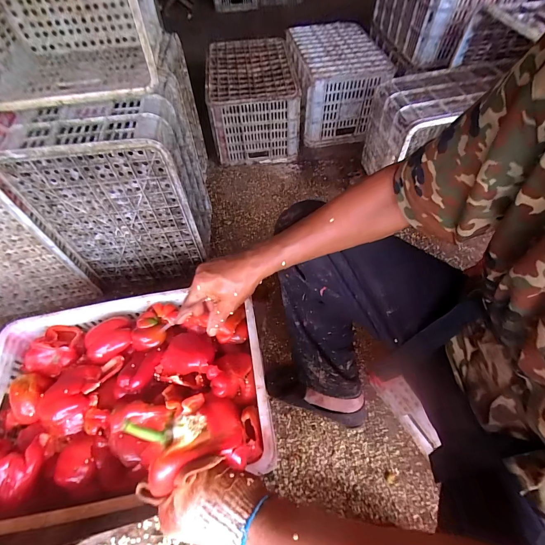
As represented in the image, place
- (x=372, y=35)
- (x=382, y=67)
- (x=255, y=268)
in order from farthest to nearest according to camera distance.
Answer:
(x=372, y=35) > (x=382, y=67) > (x=255, y=268)

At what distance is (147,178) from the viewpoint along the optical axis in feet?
2.132

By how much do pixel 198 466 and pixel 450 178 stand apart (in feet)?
1.218

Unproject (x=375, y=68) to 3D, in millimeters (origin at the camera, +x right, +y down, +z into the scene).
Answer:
(413, -817, 1224)

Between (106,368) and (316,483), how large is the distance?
1.733 ft

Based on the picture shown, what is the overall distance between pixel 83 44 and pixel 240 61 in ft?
2.307

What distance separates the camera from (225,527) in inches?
10.48

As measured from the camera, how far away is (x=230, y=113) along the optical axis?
43.05 inches

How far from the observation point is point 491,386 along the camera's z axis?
1.161 ft

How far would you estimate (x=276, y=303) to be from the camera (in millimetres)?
931

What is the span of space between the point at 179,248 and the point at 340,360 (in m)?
0.522

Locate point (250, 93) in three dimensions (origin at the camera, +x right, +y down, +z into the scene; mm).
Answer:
(-78, -646, 1102)

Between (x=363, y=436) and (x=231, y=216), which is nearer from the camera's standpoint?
(x=363, y=436)

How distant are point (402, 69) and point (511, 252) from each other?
1264 mm

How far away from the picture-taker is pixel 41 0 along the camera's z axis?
2.165 feet

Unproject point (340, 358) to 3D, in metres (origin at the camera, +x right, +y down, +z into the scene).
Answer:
(0.146, 0.185, 0.652)

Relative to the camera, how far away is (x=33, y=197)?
0.655m

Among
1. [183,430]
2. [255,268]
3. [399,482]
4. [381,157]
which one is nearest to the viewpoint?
[183,430]

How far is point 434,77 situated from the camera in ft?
3.357

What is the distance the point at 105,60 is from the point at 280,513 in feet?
3.003

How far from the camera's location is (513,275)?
0.835 ft

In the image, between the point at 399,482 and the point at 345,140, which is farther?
the point at 345,140

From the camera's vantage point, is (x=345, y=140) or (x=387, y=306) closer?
(x=387, y=306)
